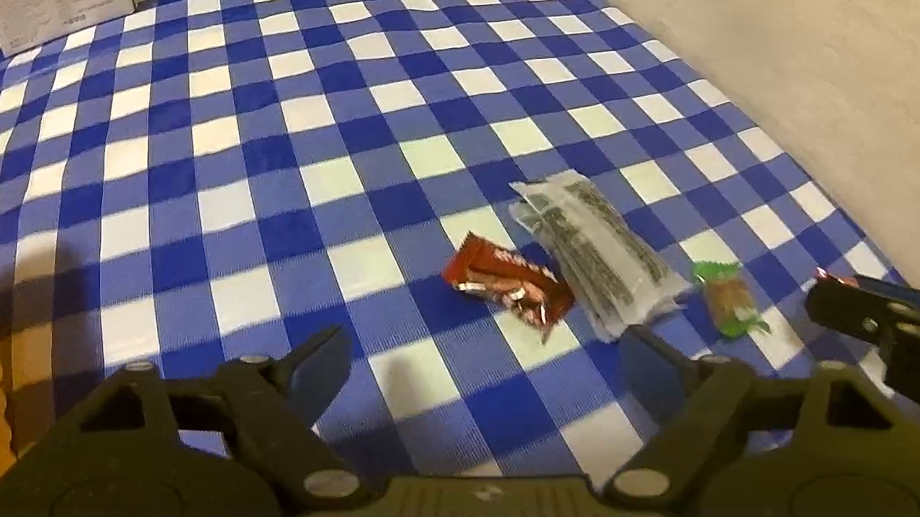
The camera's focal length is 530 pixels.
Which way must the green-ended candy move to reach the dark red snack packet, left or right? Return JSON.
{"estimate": "left"}
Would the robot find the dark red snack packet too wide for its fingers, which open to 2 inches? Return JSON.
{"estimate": false}
